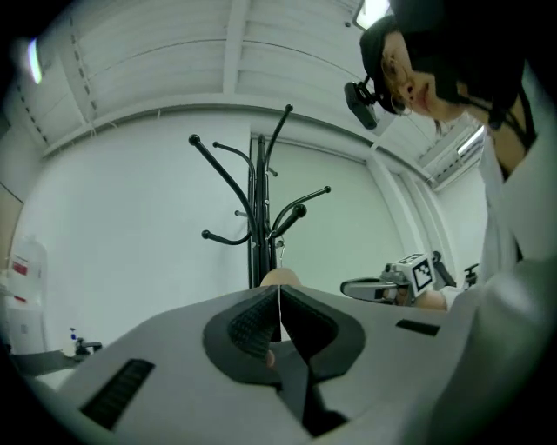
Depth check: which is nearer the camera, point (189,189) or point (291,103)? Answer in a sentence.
That's point (189,189).

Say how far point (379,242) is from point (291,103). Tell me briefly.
Somewhere around 158.4 centimeters.

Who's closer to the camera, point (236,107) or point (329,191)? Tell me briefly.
Point (329,191).

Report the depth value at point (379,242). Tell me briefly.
Around 104.6 centimeters.

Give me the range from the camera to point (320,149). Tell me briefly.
Roughly 139.5 centimeters.

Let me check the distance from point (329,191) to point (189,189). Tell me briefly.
About 68.7 centimeters apart.

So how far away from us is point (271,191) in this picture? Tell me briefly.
Maybe 95.5 centimeters.

